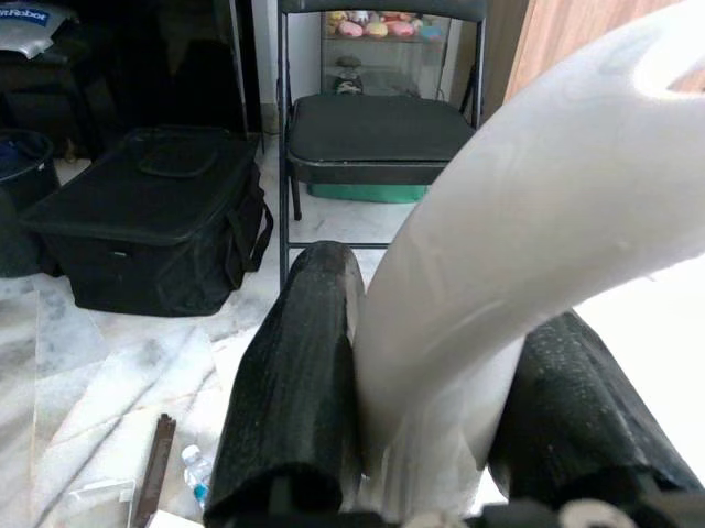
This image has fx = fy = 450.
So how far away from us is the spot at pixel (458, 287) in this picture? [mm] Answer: 61 millimeters
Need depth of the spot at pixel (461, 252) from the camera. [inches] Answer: 2.4 inches
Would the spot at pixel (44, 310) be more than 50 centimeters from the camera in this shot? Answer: yes
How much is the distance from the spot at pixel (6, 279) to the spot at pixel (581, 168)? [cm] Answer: 130.7 centimeters
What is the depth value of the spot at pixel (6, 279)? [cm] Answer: 104.5 centimeters
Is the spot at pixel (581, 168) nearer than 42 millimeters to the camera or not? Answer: no
